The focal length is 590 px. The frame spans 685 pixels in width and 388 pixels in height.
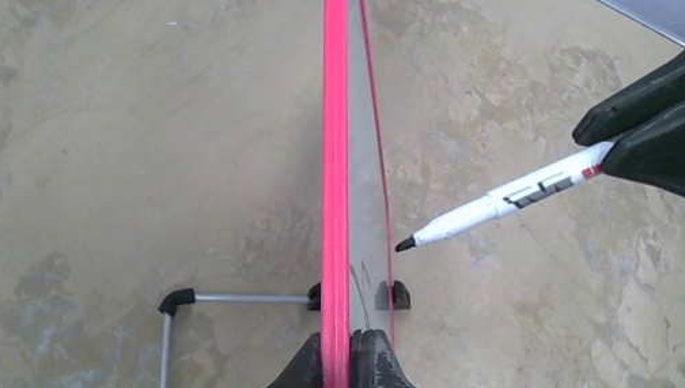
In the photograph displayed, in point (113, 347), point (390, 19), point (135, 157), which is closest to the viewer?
point (113, 347)

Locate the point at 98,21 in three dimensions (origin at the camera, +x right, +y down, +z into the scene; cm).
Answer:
(-19.7, -13.9, 49.9)

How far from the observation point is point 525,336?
44.0 cm

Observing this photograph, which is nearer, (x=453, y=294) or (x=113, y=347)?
(x=113, y=347)

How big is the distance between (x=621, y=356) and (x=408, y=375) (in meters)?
0.183

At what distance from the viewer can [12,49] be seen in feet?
1.549

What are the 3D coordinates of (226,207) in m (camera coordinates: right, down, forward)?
(-0.086, 0.011, 0.444)

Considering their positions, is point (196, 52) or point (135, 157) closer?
point (135, 157)

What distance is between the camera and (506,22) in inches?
23.51

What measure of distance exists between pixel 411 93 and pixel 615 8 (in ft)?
0.949

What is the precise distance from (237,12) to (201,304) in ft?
0.872

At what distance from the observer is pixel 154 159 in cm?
45.1

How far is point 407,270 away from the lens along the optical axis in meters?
0.446

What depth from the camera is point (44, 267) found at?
0.399 meters

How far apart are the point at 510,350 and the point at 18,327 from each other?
341 millimetres

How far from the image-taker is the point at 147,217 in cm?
42.9

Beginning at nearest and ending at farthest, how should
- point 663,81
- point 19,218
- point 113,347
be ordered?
point 663,81
point 113,347
point 19,218

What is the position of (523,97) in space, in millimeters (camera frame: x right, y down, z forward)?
(173, -91, 554)

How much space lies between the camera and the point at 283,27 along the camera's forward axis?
0.535 meters

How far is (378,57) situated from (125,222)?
0.862ft

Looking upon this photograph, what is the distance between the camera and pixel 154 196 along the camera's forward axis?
0.437 meters

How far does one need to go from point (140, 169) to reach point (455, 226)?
317 mm

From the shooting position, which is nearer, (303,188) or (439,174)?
(303,188)
